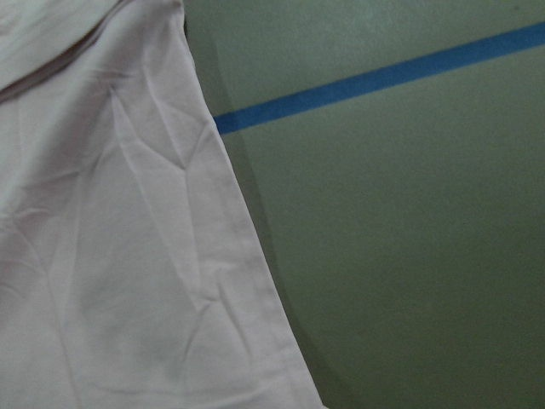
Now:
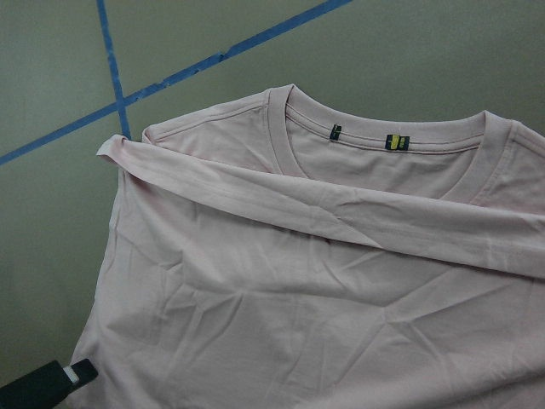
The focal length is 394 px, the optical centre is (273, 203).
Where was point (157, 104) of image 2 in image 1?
out of view
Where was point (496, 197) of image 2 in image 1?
out of view
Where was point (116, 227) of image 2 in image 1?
out of view
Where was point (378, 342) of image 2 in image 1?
out of view
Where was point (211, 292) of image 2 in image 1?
out of view
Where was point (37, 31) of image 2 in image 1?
out of view
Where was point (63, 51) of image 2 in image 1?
out of view
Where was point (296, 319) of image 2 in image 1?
out of view
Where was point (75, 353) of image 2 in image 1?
out of view
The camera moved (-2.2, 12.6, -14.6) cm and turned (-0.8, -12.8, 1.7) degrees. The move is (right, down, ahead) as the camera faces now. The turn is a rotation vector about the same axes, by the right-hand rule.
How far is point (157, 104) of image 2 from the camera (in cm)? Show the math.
In image 1: out of view, so can't triangulate
Depth by eye: about 39.8 cm
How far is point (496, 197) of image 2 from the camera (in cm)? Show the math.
In image 1: out of view, so can't triangulate
Depth by eye: about 28.3 cm
